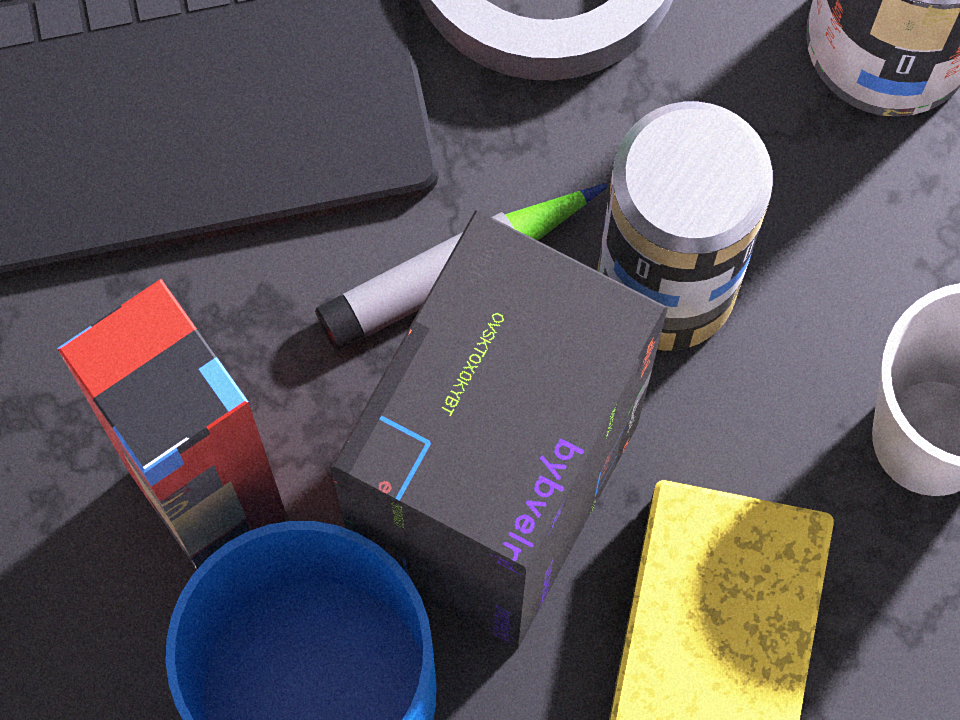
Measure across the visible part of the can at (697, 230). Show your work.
Physical size ≈ 5.3 cm
Edge pixels: (608, 200), (752, 249)
Apparent size = √((752 - 608)² + (249 - 200)²) = 152 px
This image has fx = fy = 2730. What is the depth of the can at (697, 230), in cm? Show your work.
Distance from the camera = focal length × physical size / apparent size = 2730 × 5.3 / 152 = 95.2 cm
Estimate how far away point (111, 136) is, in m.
1.033
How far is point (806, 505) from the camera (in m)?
1.010
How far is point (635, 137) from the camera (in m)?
0.904
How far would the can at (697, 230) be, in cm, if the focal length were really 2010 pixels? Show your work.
Distance from the camera = focal length × physical size / apparent size = 2010 × 5.3 / 152 = 70.1 cm
